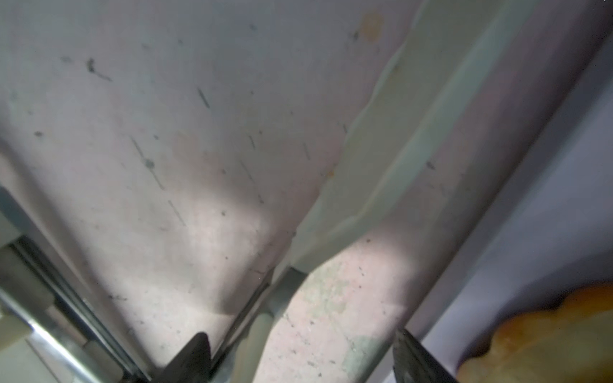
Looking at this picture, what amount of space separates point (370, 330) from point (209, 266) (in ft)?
0.251

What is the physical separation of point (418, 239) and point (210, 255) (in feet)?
0.255

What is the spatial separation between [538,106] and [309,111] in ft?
0.216

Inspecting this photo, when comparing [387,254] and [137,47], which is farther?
[387,254]

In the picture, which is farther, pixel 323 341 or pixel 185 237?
pixel 323 341

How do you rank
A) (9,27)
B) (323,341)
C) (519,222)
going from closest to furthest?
1. (9,27)
2. (519,222)
3. (323,341)

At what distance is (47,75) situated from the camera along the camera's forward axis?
64mm

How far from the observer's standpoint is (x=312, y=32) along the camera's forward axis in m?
0.064

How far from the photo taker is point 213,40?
6.3 cm

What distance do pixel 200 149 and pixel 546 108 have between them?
0.102m

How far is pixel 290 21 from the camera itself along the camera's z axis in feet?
0.205

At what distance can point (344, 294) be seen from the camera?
0.100 meters

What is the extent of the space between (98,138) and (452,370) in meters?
0.172

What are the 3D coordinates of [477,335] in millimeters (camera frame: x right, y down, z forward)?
(77, 61, 108)

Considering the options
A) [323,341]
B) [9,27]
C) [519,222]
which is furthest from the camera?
[323,341]

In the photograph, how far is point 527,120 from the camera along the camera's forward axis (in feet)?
0.245

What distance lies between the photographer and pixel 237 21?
0.203 feet

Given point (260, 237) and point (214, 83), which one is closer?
point (214, 83)

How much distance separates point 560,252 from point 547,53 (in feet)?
0.222

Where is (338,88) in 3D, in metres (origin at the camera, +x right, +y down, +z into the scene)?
(0.009, -0.026, 0.069)

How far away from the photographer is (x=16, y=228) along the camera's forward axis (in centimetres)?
7.4

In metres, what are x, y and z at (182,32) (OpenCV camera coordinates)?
(-0.031, -0.037, 0.062)

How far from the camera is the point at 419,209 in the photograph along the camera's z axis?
8.5 cm
